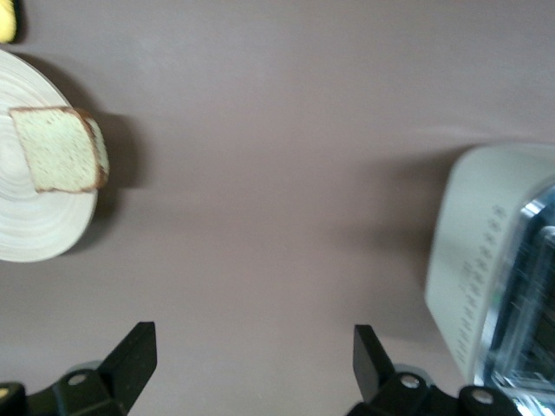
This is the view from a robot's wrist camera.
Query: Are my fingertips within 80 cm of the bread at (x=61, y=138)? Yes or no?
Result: Yes
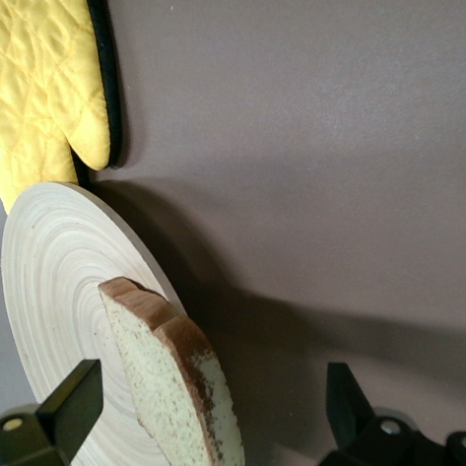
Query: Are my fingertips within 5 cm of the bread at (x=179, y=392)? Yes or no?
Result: Yes
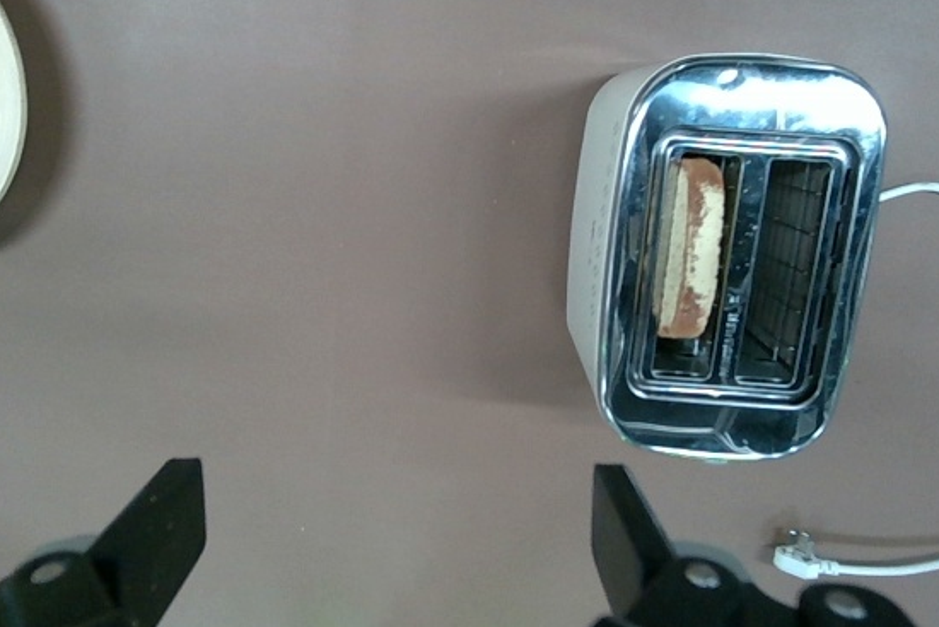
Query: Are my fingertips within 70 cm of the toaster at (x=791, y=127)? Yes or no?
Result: Yes
